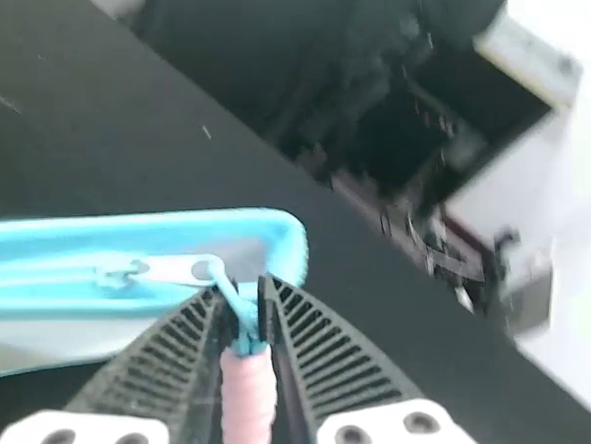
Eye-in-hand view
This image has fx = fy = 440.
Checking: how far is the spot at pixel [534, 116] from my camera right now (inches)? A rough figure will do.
It's 51 in away.
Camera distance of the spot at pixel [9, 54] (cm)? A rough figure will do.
42 cm or so.
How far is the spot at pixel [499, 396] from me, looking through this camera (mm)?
Roughly 419 mm from the viewpoint.
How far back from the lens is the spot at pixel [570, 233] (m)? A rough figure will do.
Roughly 1.55 m.
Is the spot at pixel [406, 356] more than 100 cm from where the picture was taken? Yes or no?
No.
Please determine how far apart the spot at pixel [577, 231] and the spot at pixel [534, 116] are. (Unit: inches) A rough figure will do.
The distance is about 19 in.
